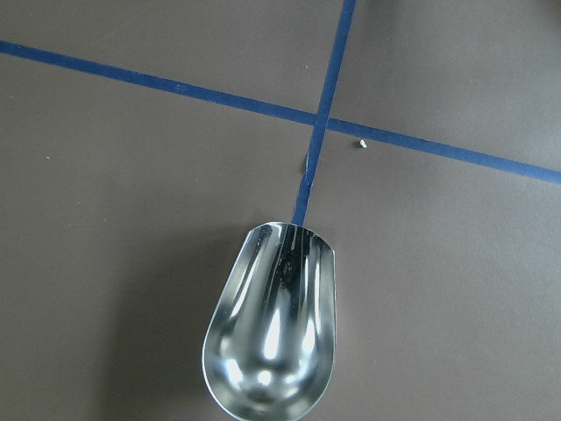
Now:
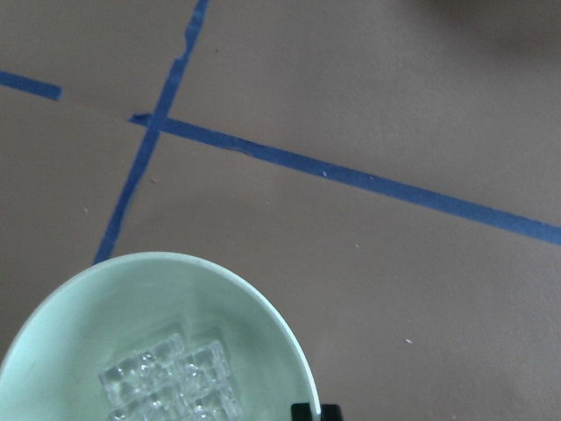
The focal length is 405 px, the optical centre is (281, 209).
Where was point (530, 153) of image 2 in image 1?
[134, 36]
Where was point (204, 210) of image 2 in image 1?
out of view
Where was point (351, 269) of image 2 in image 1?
[18, 123]
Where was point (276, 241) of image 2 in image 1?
out of view
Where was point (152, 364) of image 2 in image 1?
out of view
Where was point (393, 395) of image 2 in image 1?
[47, 200]
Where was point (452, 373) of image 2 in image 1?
[84, 183]
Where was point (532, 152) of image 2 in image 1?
[135, 35]
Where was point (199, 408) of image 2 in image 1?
out of view
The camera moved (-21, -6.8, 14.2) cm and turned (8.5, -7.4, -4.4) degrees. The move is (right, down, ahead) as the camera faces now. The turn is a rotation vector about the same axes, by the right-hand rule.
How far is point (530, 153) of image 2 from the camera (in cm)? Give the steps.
Same point in image 1: (134, 36)
Lens distortion: small
Without the rotation = (134, 36) rotated by (-8.5, 7.4, 4.4) degrees = (207, 100)
Shift in x = 207 − 530 = -323 px
Pixels from centre = 207 − 281 = -74 px
Depth = (focal length × move right − pixels from centre × move ahead) / shift = (405 × (-21) − (-74) × 14.2) / (-323) = (-8505 − (-1050.8)) / (-323) = -7454.2 / (-323) = 23.1 cm
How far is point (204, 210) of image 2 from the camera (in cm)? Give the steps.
Same point in image 1: out of view, so can't triangulate
Depth by eye ≈ 24.4 cm
